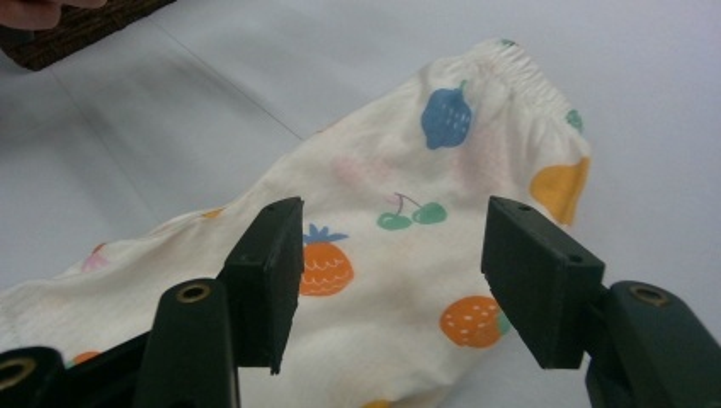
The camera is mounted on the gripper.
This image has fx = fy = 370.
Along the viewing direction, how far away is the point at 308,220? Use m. 0.177 m
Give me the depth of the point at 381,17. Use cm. 28.8 cm
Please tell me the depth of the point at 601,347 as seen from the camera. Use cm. 6.3 cm
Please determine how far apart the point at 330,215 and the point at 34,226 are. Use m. 0.179 m
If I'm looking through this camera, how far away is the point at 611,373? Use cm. 6.0 cm
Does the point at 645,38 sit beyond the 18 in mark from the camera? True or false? false
